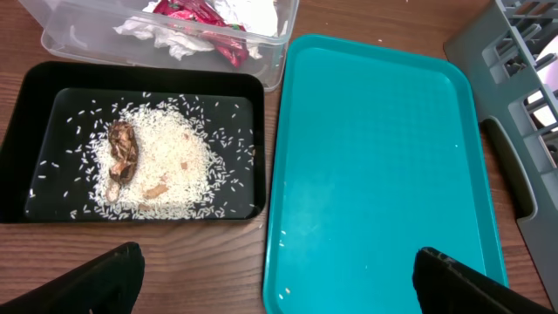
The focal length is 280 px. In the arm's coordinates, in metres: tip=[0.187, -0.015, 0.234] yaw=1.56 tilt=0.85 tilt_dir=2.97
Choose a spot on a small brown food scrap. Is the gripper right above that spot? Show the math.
Small brown food scrap: at (123, 142)
Spot straight below the gripper: (239, 265)
Offset right in the image ≈ -0.139 m
Offset up in the image ≈ 0.128 m
Image right, in the arm's axes = (cos(yaw), sin(yaw)) = (cos(1.56), sin(1.56)) = (0.011, 1.000)
Image up, in the arm's axes = (-sin(yaw), cos(yaw)) = (-1.000, 0.011)
Move = offset right × image right + offset up × image up = -0.139 × (0.011, 1.000) + 0.128 × (-1.000, 0.011) = (-0.130, -0.138) m
Target = tip + move = (0.187, -0.015) + (-0.130, -0.138) = (0.057, -0.153) m
Length of the move = √((-0.130)² + (-0.138)²) = 0.190 m
Lined up (within 0.02 m)? 0.190 ≥ 0.02, so no
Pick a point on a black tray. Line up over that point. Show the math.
Black tray: at (61, 86)
Spot straight below the gripper: (239, 265)
Offset right in the image ≈ -0.234 m
Offset up in the image ≈ 0.205 m
Image right, in the arm's axes = (cos(yaw), sin(yaw)) = (cos(1.56), sin(1.56)) = (0.011, 1.000)
Image up, in the arm's axes = (-sin(yaw), cos(yaw)) = (-1.000, 0.011)
Move = offset right × image right + offset up × image up = -0.234 × (0.011, 1.000) + 0.205 × (-1.000, 0.011) = (-0.208, -0.232) m
Target = tip + move = (0.187, -0.015) + (-0.208, -0.232) = (-0.021, -0.247) m
Length of the move = √((-0.208)² + (-0.232)²) = 0.312 m
Lined up already (within 0.02 m)? 0.312 ≥ 0.02, so no
